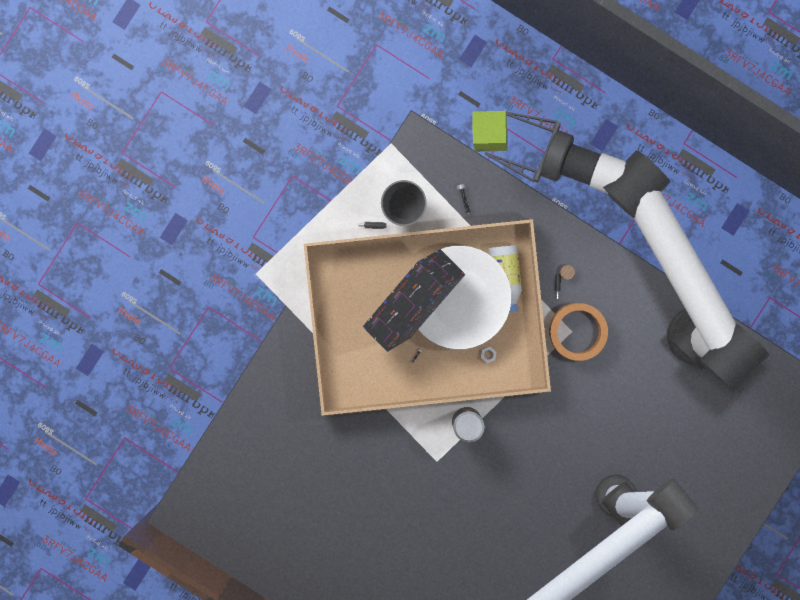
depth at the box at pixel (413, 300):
3.8 meters
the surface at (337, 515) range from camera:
4.0 meters
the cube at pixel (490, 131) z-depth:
3.8 meters
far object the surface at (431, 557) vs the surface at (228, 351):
The surface at (228, 351)
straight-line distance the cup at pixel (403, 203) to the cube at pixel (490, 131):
0.3 meters
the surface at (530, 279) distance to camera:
4.0 meters
